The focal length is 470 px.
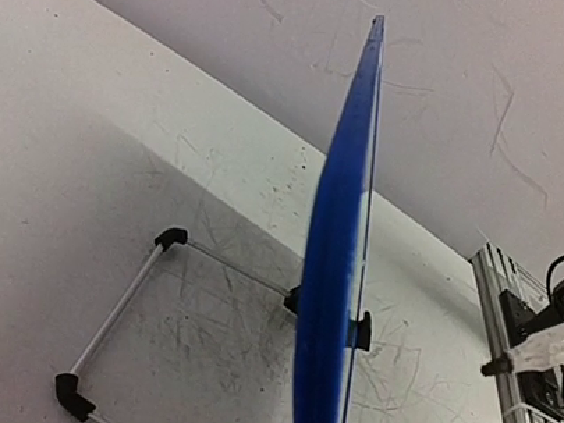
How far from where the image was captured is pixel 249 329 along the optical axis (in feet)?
1.028

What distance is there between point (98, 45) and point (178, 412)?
1.367 ft

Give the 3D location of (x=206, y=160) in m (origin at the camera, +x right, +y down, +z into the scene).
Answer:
(-0.070, -0.047, 0.438)

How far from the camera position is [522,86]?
54.9cm

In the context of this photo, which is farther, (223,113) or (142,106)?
(223,113)

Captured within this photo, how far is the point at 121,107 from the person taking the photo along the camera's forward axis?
424 mm

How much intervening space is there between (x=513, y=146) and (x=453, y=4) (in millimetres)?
207

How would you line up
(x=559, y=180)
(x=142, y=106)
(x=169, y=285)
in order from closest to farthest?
(x=169, y=285)
(x=142, y=106)
(x=559, y=180)

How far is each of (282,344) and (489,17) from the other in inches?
18.47

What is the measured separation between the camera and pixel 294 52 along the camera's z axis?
59.3 cm

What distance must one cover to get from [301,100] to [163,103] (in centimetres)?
21.1

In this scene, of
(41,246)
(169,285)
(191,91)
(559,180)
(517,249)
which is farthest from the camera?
(517,249)

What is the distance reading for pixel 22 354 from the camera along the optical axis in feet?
0.684

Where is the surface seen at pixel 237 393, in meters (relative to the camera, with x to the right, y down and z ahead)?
(-0.028, 0.107, 0.267)

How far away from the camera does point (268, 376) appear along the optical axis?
11.44 inches

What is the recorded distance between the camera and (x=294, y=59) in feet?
1.959

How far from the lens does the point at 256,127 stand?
552 mm

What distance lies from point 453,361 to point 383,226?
0.188 m

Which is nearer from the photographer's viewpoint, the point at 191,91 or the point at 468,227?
the point at 191,91

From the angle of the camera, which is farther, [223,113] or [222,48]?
[222,48]

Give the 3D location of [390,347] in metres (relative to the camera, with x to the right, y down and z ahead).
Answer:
(0.092, 0.115, 0.385)

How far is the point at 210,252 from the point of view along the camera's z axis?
349 mm

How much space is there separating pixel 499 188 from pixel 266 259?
399mm
